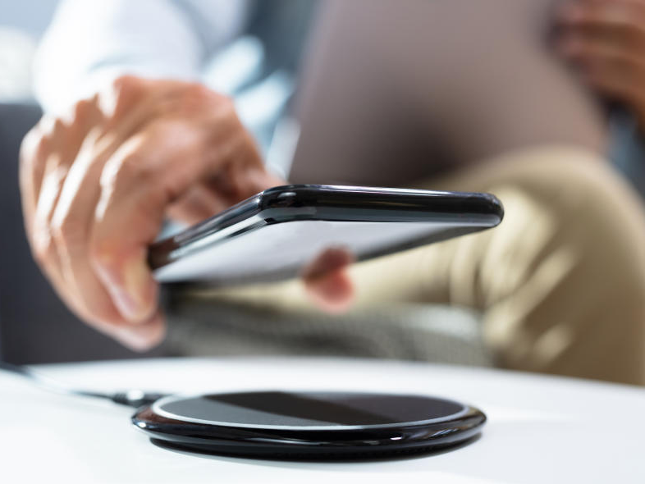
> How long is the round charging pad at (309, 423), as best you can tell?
0.099 m
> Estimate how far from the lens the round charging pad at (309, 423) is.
0.270 m
